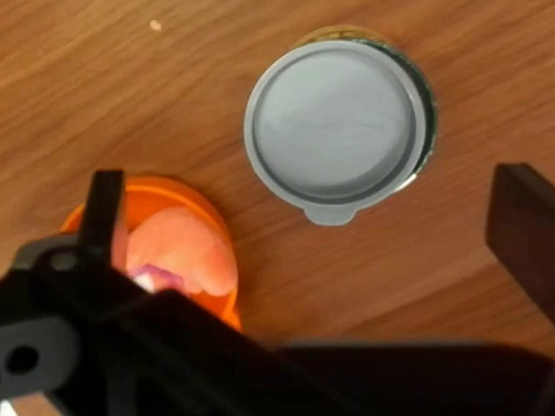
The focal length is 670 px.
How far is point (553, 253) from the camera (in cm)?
13.1
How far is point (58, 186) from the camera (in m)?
0.34
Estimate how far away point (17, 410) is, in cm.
38.1
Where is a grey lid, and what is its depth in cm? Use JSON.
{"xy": [334, 118], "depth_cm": 25.5}
